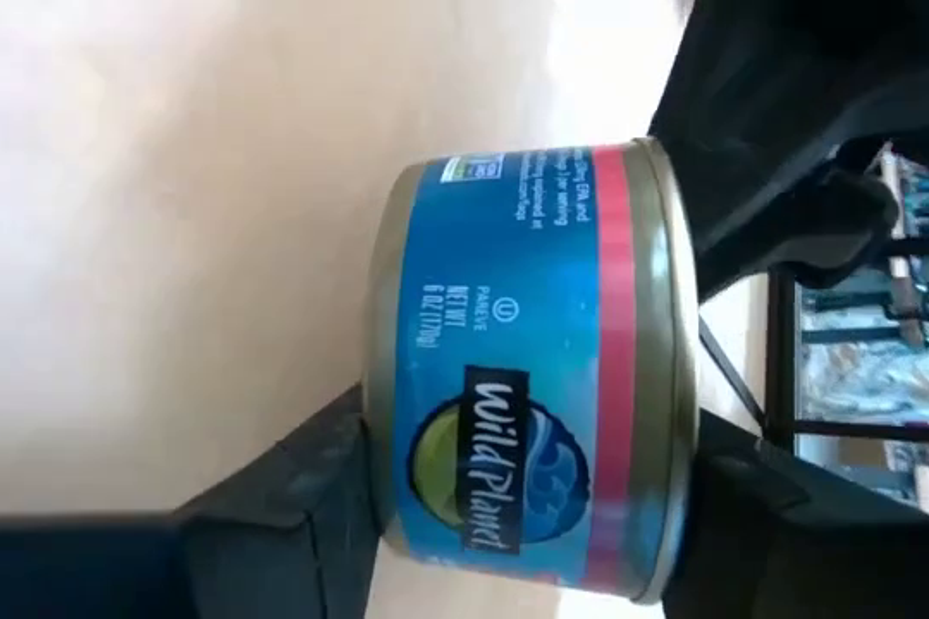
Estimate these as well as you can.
Question: Can you estimate how wide the blue-labelled can @ (x=532, y=372) actually is? (in centimetres)
Answer: 4 cm

Question: Check the length of the blue-labelled can @ (x=532, y=372). (in centimetres)
Answer: 7 cm

Question: Compute the depth of the blue-labelled can @ (x=532, y=372) in camera coordinates. (in centimetres)
Answer: 7 cm

